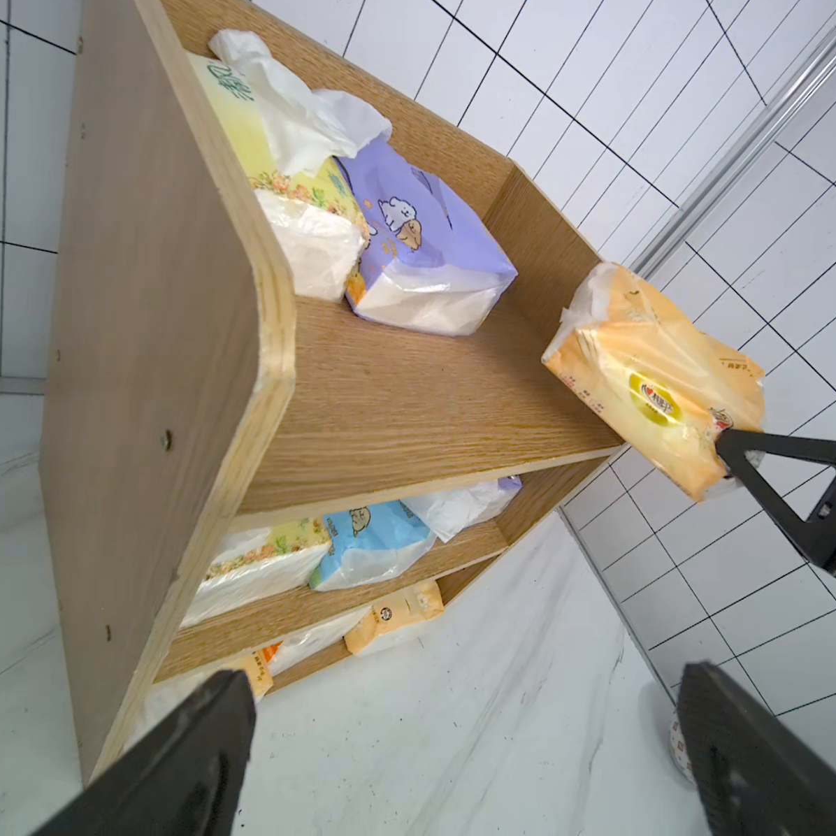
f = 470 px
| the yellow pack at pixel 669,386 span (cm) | 10.5 |
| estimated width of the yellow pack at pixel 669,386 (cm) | 7.3 |
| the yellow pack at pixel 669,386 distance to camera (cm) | 26.0 |
